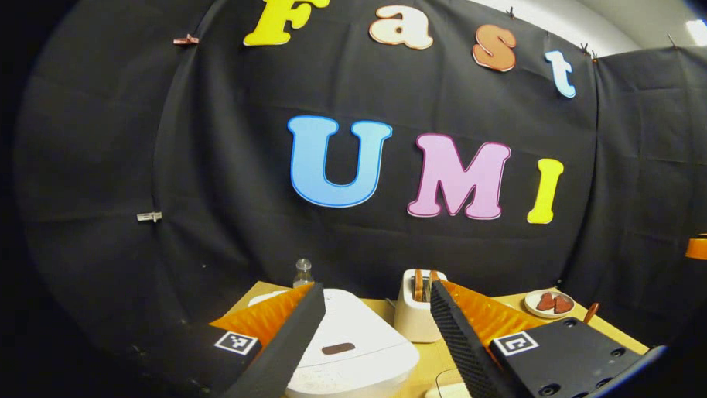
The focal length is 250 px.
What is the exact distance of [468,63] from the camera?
67.3 cm

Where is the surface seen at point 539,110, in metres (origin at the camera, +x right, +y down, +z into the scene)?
(0.702, -0.363, 0.685)

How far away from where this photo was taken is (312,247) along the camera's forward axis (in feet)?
2.614

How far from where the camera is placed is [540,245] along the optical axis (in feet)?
2.544

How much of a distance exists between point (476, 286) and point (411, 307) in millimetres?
474

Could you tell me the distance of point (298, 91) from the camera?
71.3 cm

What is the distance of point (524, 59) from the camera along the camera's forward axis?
2.132ft

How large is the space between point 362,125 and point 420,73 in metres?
0.284

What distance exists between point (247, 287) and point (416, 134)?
87.0cm

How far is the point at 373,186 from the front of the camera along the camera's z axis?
2.493ft

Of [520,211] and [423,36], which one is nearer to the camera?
[423,36]

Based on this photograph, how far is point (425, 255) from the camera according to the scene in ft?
2.602

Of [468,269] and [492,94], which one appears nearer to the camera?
[492,94]

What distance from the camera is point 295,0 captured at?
2.071 ft

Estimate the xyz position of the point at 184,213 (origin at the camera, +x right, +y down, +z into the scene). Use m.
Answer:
(-0.611, 0.077, 0.746)

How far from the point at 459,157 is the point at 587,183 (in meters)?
0.682
